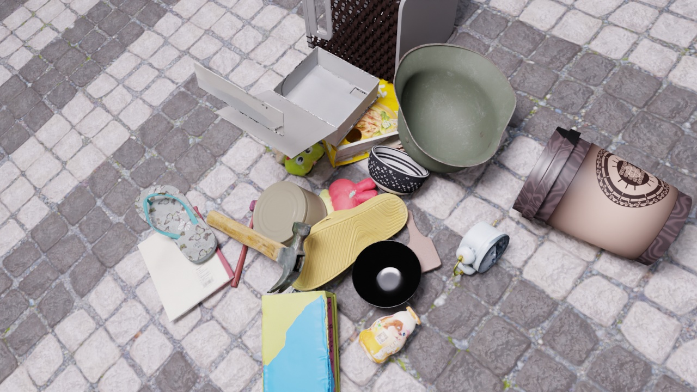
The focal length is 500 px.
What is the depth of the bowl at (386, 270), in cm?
90.6
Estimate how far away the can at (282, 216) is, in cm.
97.2
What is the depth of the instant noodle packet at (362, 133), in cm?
106.7
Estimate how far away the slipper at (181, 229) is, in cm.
105.4
